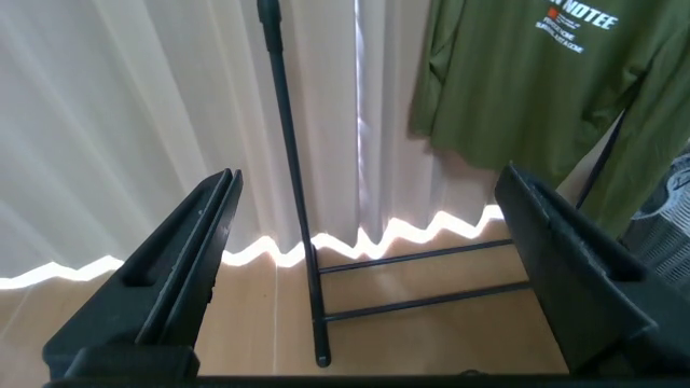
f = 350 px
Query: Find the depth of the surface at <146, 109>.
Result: Approximately 84.0 centimeters
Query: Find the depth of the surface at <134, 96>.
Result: Approximately 81.0 centimeters
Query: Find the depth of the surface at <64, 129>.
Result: Approximately 82.2 centimeters
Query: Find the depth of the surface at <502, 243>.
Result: Approximately 114.2 centimeters
